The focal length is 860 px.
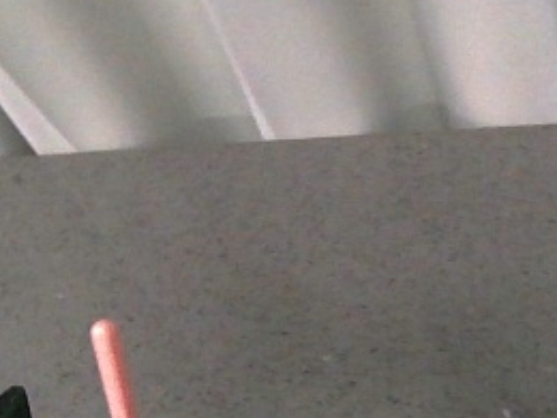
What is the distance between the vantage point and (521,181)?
0.534 metres

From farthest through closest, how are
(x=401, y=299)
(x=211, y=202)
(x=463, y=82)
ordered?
1. (x=211, y=202)
2. (x=463, y=82)
3. (x=401, y=299)

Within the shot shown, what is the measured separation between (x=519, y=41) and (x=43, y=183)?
0.384m

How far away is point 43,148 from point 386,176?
11.68 inches

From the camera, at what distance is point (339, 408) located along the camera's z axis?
47.4 centimetres

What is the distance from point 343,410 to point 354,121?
0.219 metres

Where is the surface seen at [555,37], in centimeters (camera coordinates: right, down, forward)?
(16.1, -9.9, 49.3)

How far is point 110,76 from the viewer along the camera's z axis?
25.02 inches

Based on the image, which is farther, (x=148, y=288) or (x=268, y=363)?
(x=148, y=288)

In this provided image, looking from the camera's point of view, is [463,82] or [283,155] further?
[283,155]

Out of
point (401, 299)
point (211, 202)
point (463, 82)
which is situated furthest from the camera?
point (211, 202)

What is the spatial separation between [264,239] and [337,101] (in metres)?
0.108

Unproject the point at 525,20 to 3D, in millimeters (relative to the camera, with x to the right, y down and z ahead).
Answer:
(142, -108, 487)

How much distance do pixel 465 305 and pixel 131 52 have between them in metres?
0.307

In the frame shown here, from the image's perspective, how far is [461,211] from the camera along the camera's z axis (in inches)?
21.05

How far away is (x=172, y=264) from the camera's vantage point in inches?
23.02

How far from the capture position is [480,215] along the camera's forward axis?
0.527 meters

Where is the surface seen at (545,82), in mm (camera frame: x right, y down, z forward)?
(165, -78, 525)

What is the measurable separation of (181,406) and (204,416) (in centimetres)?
1.9

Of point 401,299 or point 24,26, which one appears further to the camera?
point 24,26

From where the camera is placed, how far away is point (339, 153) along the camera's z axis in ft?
1.970

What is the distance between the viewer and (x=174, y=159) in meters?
0.651

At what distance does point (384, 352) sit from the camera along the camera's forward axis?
1.601 ft
